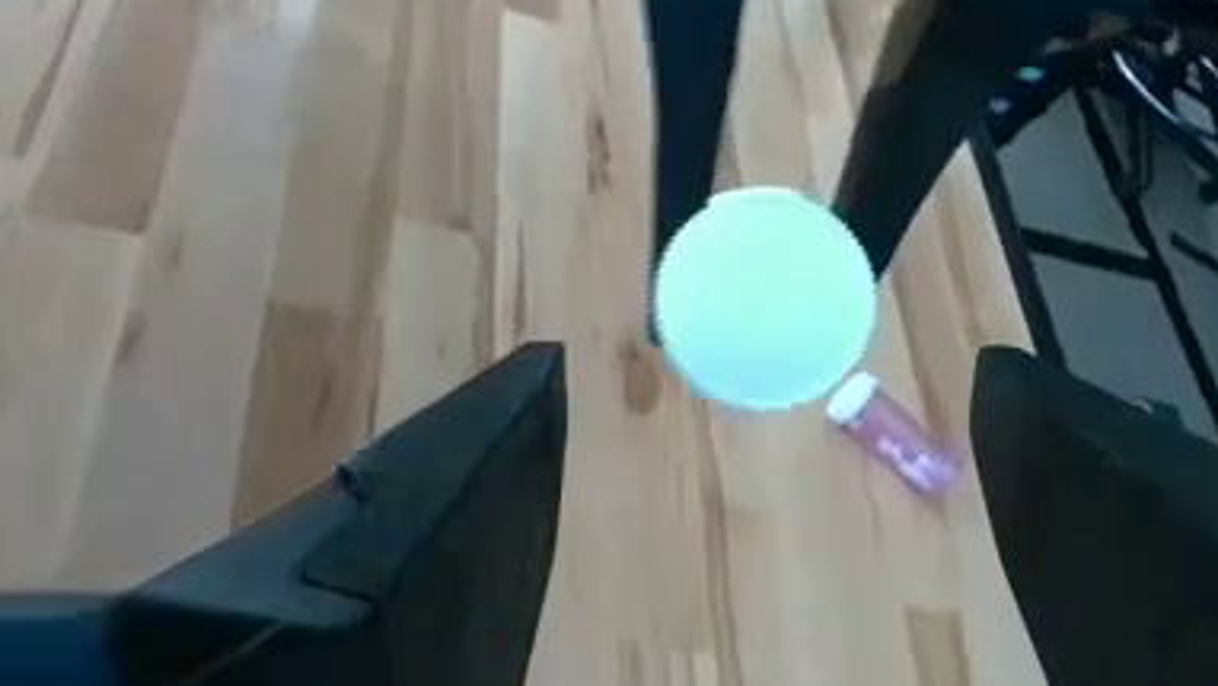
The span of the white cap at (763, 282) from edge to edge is 1 inch.
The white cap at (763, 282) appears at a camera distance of 5 inches.
